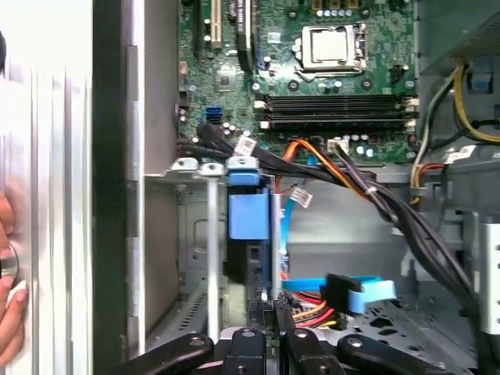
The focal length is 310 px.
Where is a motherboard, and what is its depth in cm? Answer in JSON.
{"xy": [275, 72], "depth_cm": 32.0}
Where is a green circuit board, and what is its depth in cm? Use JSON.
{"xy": [212, 78], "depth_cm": 32.3}
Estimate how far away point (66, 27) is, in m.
0.35
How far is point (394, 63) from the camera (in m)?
0.32
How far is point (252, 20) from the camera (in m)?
0.25
